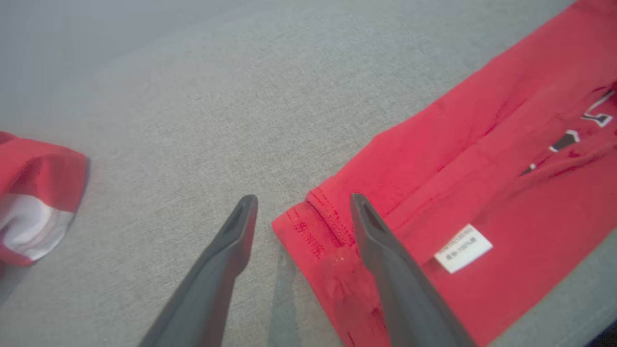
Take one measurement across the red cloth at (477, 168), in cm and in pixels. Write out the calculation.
Actual size: about 13.2 cm
Edges: (433, 103), (555, 284)
Size in the image = sqrt((555 - 433)^2 + (284 - 103)^2) = 218 px
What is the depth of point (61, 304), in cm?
14.8
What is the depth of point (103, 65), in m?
0.291
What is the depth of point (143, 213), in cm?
17.0
